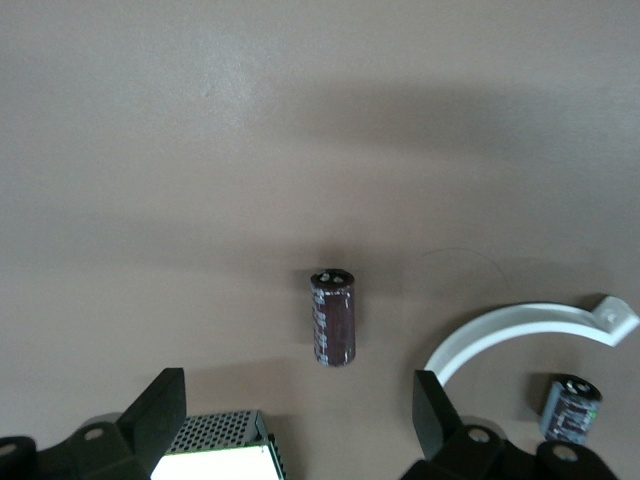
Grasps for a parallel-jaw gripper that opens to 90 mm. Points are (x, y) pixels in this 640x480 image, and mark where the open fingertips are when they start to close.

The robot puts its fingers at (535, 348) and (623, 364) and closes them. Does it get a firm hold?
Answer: No

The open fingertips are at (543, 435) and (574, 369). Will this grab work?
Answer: Yes

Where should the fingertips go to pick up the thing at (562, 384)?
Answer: [[515, 389], [604, 414]]

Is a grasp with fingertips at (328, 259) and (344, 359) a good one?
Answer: Yes

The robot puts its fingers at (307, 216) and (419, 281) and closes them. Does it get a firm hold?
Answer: No

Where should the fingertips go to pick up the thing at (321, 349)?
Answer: [[298, 313], [368, 311]]

